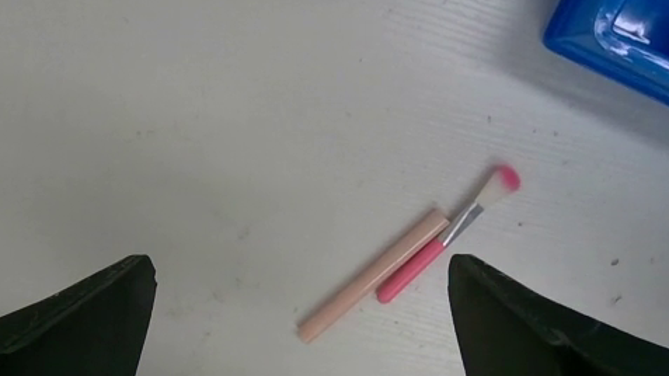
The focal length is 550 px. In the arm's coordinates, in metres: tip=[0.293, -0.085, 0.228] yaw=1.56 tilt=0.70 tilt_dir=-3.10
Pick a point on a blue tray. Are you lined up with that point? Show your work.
Blue tray: pixel (668, 23)
Going straight down, the gripper lands at: (322, 168)
Gap right in the picture ≈ 0.209 m
Gap up in the picture ≈ 0.090 m
Picture right, in the arm's axes = (cos(yaw), sin(yaw)) = (cos(1.56), sin(1.56)) = (0.011, 1.000)
Picture up, in the arm's axes = (-sin(yaw), cos(yaw)) = (-1.000, 0.011)
Move = gap right × picture right + gap up × picture up = 0.209 × (0.011, 1.000) + 0.090 × (-1.000, 0.011) = (-0.088, 0.210) m
Goal = tip + move = (0.293, -0.085) + (-0.088, 0.210) = (0.205, 0.125) m
Distance to move = √((-0.088)² + 0.210²) = 0.228 m
Lined up (within 0.02 m)? 0.228 ≥ 0.02, so no
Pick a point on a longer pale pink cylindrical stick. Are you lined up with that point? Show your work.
Longer pale pink cylindrical stick: pixel (434, 222)
Going straight down, the gripper lands at: (322, 168)
Gap right in the picture ≈ 0.073 m
Gap up in the picture ≈ -0.035 m
Picture right, in the arm's axes = (cos(yaw), sin(yaw)) = (cos(1.56), sin(1.56)) = (0.011, 1.000)
Picture up, in the arm's axes = (-sin(yaw), cos(yaw)) = (-1.000, 0.011)
Move = gap right × picture right + gap up × picture up = 0.073 × (0.011, 1.000) + (-0.035) × (-1.000, 0.011) = (0.036, 0.073) m
Goal = tip + move = (0.293, -0.085) + (0.036, 0.073) = (0.329, -0.012) m
Distance to move = √(0.036² + 0.073²) = 0.081 m
Lined up (within 0.02 m)? 0.081 ≥ 0.02, so no
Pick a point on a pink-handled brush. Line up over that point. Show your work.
Pink-handled brush: pixel (502, 183)
Going straight down, the gripper lands at: (322, 168)
Gap right in the picture ≈ 0.117 m
Gap up in the picture ≈ -0.009 m
Picture right, in the arm's axes = (cos(yaw), sin(yaw)) = (cos(1.56), sin(1.56)) = (0.011, 1.000)
Picture up, in the arm's axes = (-sin(yaw), cos(yaw)) = (-1.000, 0.011)
Move = gap right × picture right + gap up × picture up = 0.117 × (0.011, 1.000) + (-0.009) × (-1.000, 0.011) = (0.010, 0.117) m
Goal = tip + move = (0.293, -0.085) + (0.010, 0.117) = (0.303, 0.032) m
Distance to move = √(0.010² + 0.117²) = 0.117 m
Lined up before the move (within 0.02 m)? 0.117 ≥ 0.02, so no
